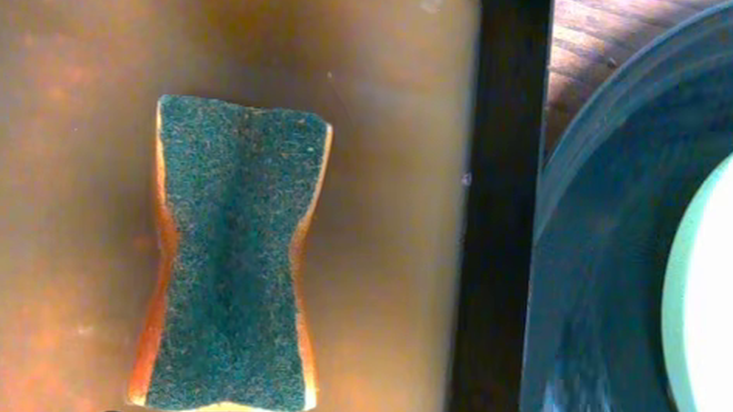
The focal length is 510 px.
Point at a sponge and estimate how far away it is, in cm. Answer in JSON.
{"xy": [225, 352], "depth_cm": 13.8}
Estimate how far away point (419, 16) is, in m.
0.19
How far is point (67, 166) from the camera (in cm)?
15.9
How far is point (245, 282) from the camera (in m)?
0.14
